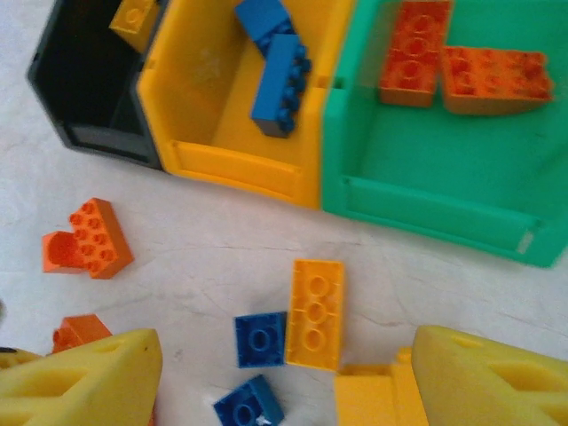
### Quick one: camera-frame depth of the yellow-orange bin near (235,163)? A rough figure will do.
22 cm

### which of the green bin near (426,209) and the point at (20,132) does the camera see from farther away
the point at (20,132)

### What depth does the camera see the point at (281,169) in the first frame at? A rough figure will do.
21 cm

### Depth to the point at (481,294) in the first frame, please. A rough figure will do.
20 cm

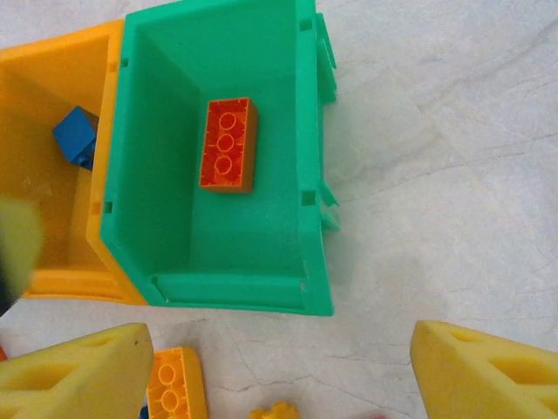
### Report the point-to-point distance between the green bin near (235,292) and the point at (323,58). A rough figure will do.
14 cm

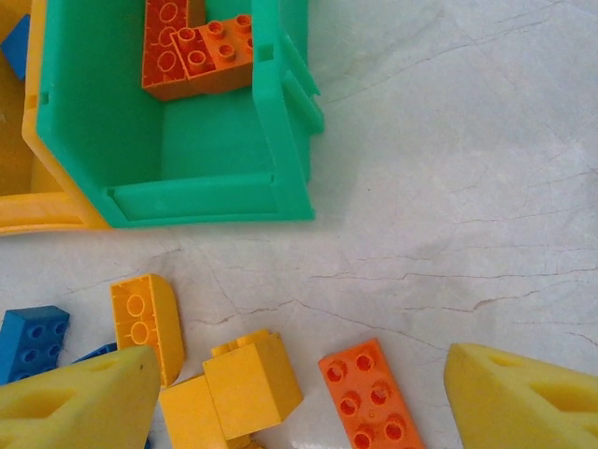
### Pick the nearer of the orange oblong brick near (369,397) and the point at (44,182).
the orange oblong brick near (369,397)

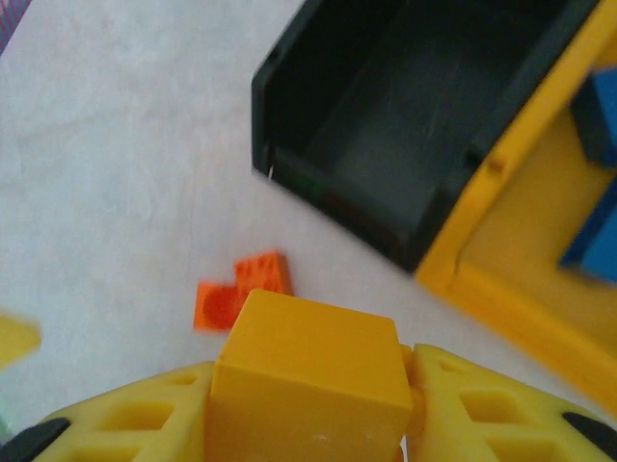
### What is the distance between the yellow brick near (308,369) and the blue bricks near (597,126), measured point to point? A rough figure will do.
20 cm

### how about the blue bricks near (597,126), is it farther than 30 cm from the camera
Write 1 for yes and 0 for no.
0

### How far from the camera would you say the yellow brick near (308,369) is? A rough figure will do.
7 cm

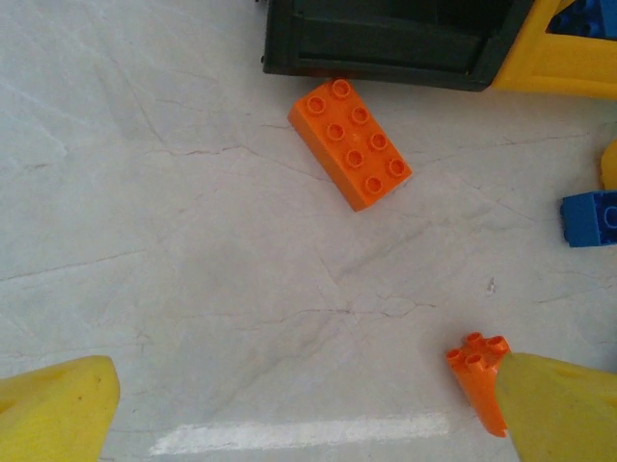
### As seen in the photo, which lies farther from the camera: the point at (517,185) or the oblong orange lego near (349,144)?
the point at (517,185)

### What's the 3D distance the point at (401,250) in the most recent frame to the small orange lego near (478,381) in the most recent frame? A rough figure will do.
8 cm

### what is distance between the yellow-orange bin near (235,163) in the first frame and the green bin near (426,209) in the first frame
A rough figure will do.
12 cm

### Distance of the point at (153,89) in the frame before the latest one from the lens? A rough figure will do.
32 cm

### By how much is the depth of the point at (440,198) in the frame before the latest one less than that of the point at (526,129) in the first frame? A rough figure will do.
5 cm

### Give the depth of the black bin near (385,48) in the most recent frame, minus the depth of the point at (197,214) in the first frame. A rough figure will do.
-10 cm

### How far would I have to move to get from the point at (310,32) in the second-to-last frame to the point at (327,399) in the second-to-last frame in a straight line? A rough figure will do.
19 cm

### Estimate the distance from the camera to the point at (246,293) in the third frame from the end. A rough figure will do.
21 cm

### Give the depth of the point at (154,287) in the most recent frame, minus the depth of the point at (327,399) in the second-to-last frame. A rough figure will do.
11 cm

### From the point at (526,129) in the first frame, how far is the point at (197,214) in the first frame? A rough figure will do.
23 cm

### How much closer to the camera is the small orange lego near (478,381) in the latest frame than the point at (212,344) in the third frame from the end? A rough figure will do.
3 cm

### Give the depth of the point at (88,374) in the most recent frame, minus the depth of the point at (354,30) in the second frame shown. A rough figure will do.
-17 cm

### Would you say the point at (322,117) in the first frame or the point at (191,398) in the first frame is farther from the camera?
the point at (191,398) in the first frame

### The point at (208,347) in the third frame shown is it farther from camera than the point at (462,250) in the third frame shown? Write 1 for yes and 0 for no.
1

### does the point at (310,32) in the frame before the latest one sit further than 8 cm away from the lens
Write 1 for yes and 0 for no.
1

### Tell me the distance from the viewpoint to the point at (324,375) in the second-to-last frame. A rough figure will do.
7 cm

